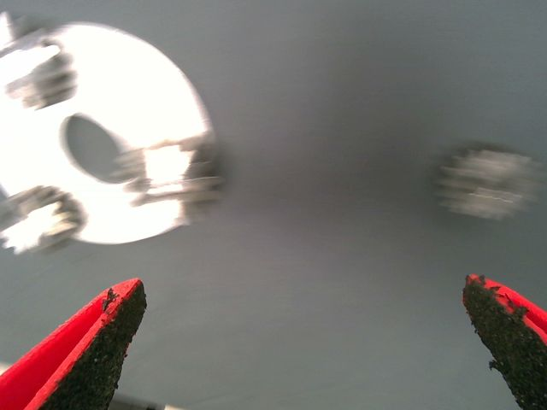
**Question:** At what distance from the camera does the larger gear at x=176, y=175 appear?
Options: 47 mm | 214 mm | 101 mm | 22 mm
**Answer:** 214 mm

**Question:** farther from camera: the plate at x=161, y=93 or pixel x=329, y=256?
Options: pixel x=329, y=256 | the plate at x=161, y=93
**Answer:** pixel x=329, y=256

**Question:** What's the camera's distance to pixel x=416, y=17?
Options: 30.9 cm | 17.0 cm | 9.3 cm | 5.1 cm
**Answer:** 17.0 cm

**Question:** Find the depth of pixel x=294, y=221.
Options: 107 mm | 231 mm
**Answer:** 231 mm

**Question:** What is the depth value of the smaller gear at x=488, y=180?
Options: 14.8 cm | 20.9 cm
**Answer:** 20.9 cm

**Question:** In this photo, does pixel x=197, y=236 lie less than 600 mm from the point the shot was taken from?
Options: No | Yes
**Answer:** Yes

